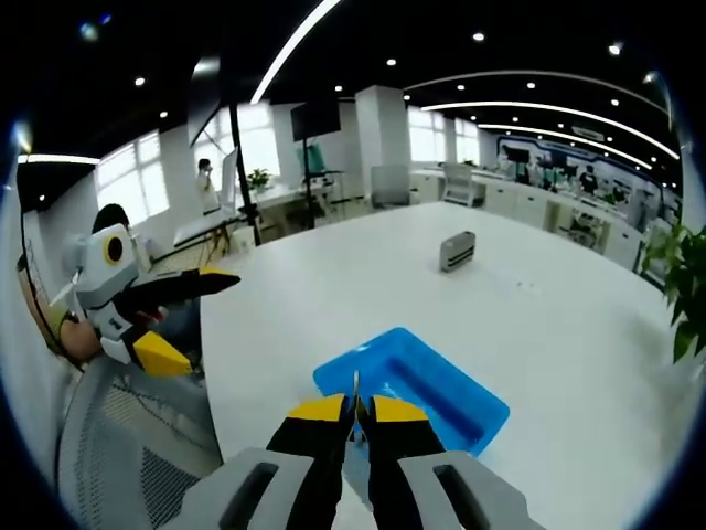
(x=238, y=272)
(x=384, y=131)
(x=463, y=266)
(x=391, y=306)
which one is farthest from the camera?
(x=384, y=131)

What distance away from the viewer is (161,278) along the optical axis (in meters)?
0.181

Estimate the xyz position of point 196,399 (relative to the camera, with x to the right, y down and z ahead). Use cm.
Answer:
(-21.1, 15.3, 22.9)

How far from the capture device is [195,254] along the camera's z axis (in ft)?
9.846

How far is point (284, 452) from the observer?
54mm

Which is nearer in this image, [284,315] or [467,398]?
[467,398]

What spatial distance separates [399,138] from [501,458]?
445.7 centimetres

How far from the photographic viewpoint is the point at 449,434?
0.622 ft

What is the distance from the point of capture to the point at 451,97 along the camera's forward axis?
3515mm

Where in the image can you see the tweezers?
[355, 387]

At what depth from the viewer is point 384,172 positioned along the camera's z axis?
2475mm

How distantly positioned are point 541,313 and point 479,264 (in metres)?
0.208

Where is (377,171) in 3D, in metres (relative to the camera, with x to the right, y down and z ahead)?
(0.254, -1.294, 2.449)

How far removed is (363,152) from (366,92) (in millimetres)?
1221

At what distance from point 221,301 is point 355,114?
488.6 cm

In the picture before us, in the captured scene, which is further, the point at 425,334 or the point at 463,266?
the point at 463,266

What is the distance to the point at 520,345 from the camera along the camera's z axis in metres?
0.280

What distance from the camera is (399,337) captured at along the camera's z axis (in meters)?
0.270
